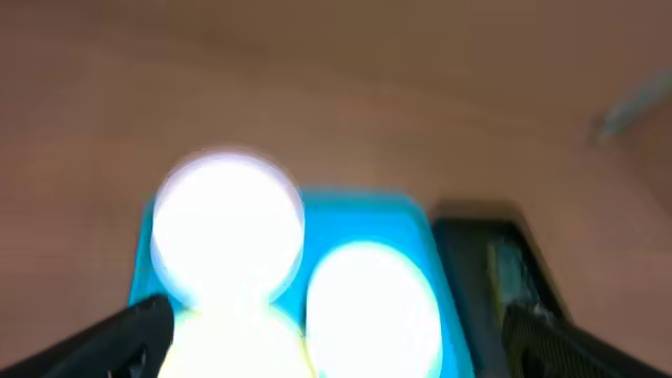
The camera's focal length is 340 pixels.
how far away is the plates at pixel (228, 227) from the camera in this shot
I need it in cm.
46.0

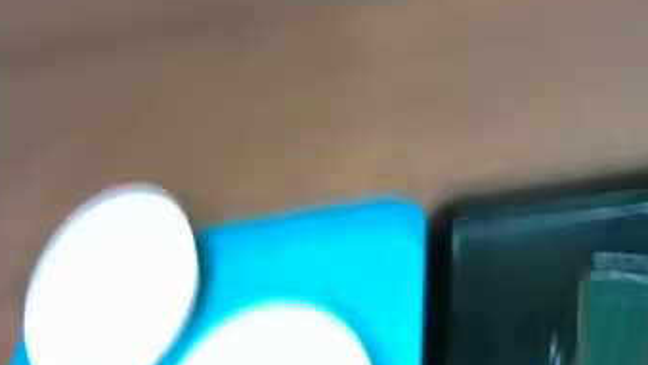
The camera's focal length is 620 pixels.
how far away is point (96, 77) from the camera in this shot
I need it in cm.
86.0

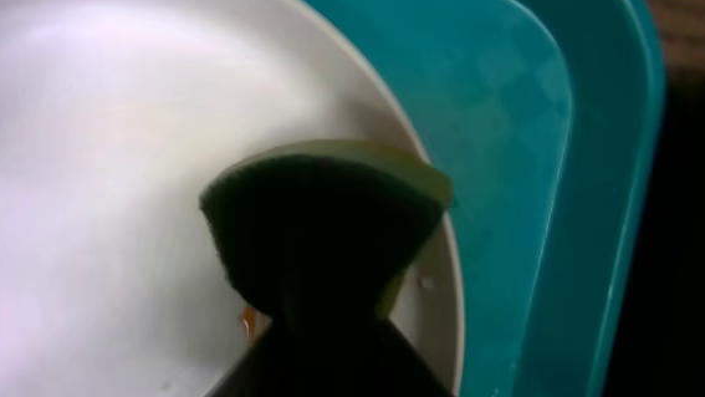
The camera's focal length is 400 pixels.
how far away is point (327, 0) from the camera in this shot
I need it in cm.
11.4

